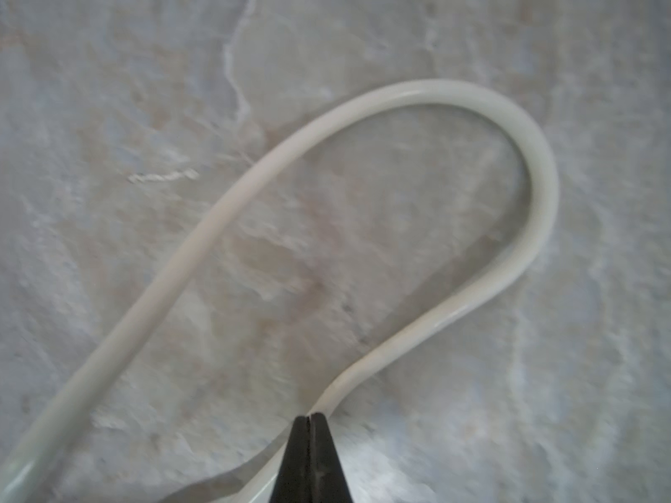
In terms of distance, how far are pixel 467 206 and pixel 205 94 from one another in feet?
0.346

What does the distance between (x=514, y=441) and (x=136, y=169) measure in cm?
17.3

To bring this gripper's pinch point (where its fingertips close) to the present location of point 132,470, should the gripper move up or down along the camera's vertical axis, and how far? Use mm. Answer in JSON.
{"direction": "down", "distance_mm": 29}

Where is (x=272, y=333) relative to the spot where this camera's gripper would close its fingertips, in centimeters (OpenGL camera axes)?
(-1.5, 2.6, -1.4)

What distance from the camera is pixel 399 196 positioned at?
0.352 ft

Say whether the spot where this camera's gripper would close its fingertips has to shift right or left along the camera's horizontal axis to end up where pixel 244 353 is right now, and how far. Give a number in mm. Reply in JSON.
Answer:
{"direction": "left", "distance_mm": 26}

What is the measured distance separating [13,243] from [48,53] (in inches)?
2.96

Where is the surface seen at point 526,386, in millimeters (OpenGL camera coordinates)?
(68, -46, -107)

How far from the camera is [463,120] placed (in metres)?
0.108

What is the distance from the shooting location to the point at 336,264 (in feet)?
0.350

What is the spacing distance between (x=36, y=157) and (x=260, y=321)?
0.114 meters

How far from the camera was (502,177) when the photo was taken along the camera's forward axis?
0.108 m

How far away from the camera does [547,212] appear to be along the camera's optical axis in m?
0.107

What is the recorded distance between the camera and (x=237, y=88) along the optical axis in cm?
10.7

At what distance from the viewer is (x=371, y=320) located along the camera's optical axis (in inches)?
4.20

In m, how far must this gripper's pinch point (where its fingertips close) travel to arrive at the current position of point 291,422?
0.016

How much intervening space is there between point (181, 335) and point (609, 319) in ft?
0.514

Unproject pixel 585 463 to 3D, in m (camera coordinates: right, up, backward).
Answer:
(0.089, -0.071, -0.107)

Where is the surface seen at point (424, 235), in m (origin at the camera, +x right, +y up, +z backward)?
(0.031, 0.005, -0.107)

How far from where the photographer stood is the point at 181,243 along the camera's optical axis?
103 millimetres

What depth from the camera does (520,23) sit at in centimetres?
10.9

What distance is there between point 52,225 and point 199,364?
0.082 meters
